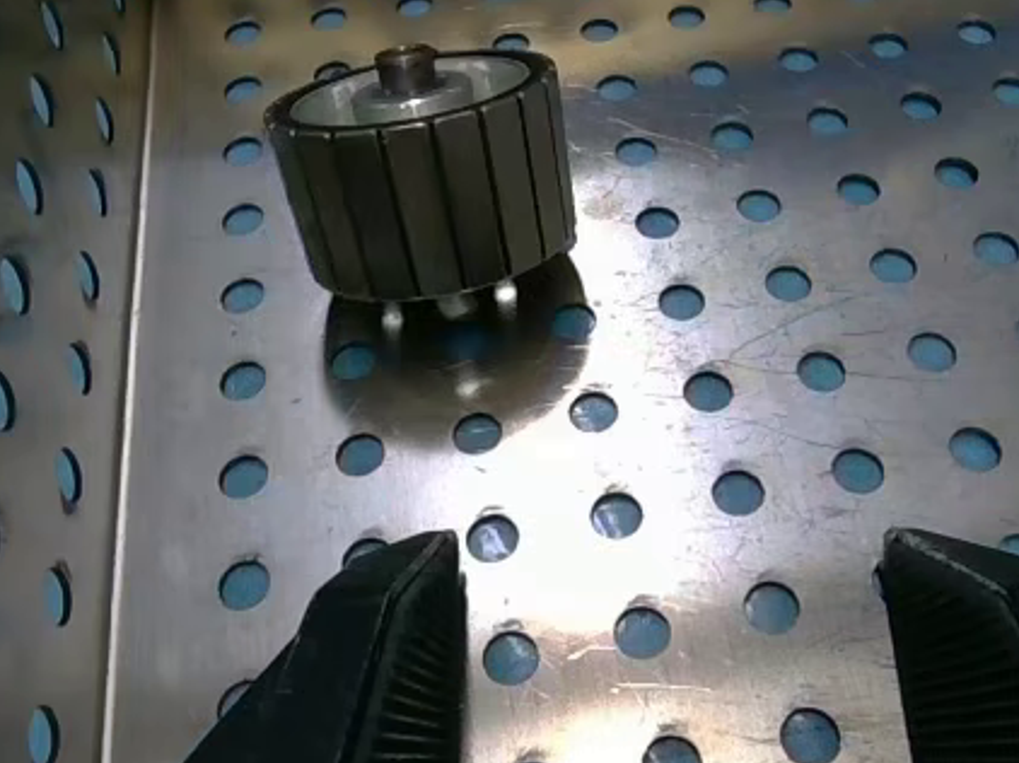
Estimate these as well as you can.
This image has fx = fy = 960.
**Question:** What width must the gripper clear to close on the roller located at (426, 170), in cm? Format: JSON
**Answer:** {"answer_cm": 3.7}

